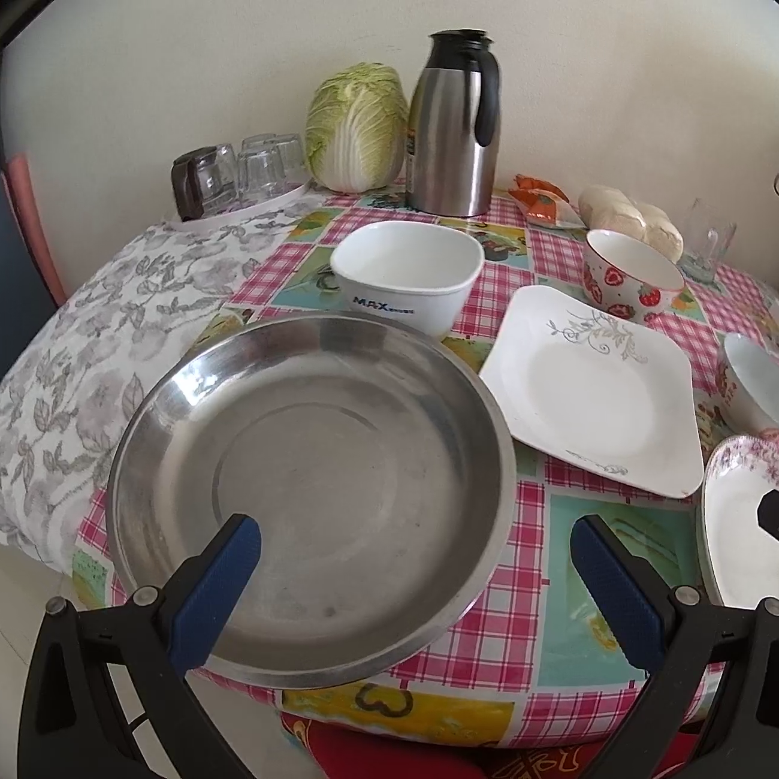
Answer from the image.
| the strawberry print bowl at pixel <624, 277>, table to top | 61 millimeters |
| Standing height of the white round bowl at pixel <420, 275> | 61 millimeters |
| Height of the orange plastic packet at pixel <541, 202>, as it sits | 45 millimeters |
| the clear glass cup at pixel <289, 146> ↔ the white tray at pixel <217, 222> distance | 176 millimeters |
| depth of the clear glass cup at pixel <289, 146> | 455 millimeters |
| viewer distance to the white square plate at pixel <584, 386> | 256 millimeters |
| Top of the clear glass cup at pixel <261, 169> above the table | 96 millimeters |
